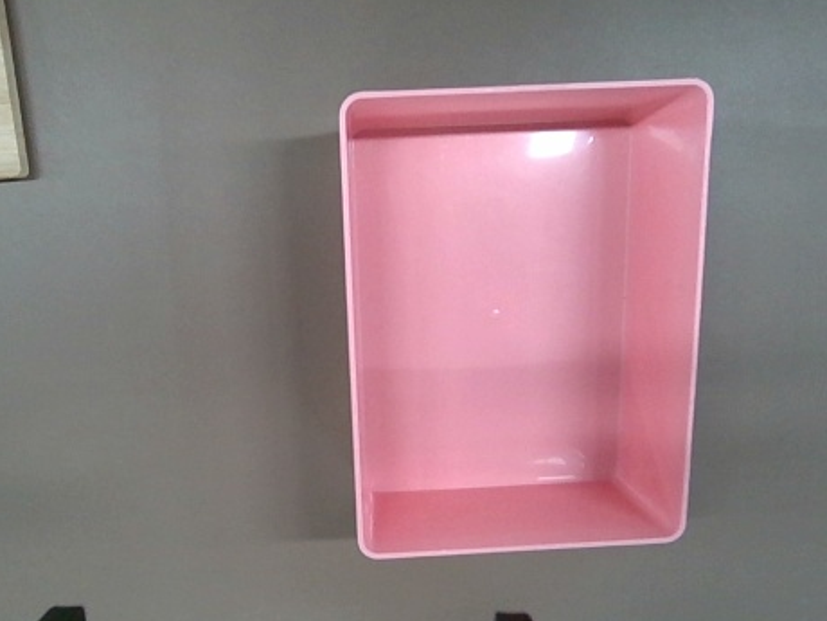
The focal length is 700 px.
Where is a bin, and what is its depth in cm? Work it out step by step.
Pixel: (660, 297)
Endpoints: (349, 326), (699, 312)
Apparent size = sqrt((699 - 349)^2 + (326 - 312)^2) = 350 px
True size ≈ 25.8 cm
Distance = focal length * true size / apparent size = 700 * 25.8 / 350 = 51.6 cm
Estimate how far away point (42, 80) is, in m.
0.527
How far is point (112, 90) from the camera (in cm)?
52.9
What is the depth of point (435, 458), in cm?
59.7
